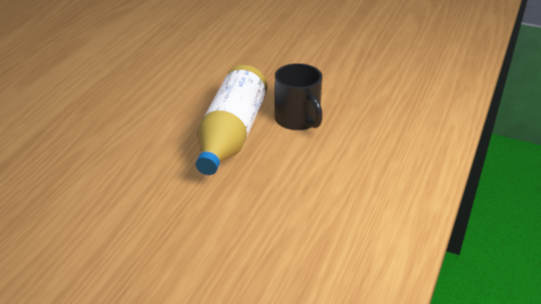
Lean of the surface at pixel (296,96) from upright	0°
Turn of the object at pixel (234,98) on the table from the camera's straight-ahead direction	13°
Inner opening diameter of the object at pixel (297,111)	0.06 m
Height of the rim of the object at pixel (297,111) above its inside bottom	0.07 m
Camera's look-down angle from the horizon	38°
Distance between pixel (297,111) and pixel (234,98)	0.10 m
